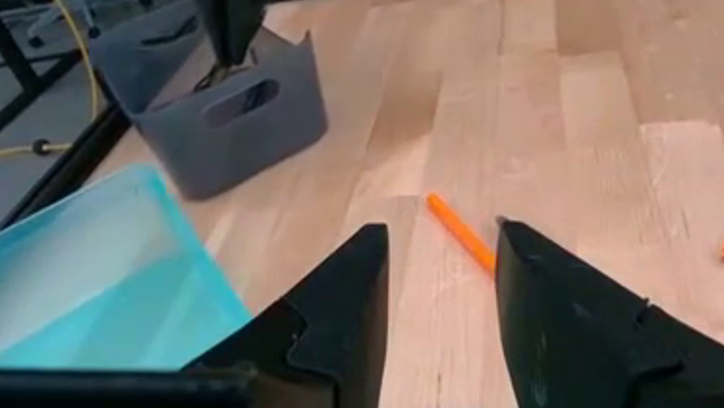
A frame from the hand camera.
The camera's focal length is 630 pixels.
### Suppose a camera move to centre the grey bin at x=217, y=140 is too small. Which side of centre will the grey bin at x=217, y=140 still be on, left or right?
left

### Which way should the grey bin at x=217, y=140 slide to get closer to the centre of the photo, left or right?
right

